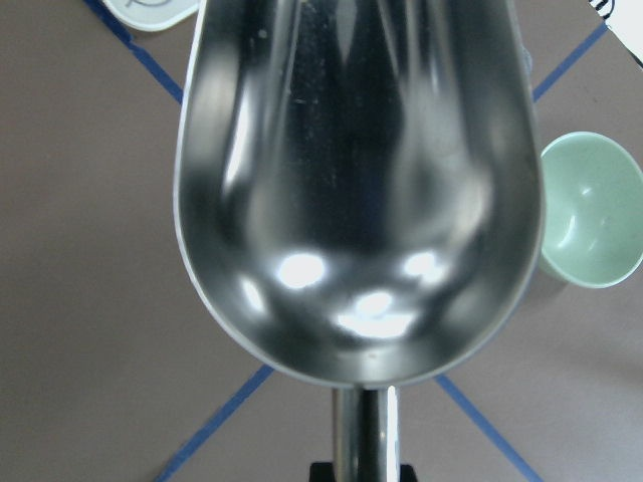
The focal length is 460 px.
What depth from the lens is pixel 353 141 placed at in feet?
0.47

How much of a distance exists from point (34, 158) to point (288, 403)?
0.27m

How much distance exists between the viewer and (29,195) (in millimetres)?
337

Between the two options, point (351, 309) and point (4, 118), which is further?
point (4, 118)

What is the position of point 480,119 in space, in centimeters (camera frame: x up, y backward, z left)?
(3.7, -14.2, -4.8)

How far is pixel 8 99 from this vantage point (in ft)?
1.11

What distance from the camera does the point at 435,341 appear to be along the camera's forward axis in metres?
0.13

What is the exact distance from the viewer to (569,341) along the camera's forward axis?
0.45 metres

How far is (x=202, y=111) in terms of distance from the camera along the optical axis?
0.14m

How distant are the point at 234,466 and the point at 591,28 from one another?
549 millimetres

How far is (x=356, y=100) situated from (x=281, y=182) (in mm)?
34

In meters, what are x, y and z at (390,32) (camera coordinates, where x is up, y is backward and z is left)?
(0.064, -0.143, -0.021)

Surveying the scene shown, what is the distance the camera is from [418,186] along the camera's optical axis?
141mm

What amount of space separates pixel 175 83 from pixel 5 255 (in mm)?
179

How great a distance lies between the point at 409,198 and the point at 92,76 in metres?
0.32

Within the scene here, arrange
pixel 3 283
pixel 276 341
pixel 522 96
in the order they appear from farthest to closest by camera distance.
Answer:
pixel 3 283 > pixel 522 96 > pixel 276 341

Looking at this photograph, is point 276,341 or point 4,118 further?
point 4,118

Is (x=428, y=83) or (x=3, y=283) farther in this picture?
(x=3, y=283)

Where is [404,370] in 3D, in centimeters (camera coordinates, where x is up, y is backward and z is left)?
(-3.5, -12.4, -2.2)

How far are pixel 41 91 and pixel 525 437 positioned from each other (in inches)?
19.56

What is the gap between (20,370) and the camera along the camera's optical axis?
1.066 ft

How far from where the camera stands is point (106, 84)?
1.176ft

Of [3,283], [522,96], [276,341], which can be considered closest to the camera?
[276,341]
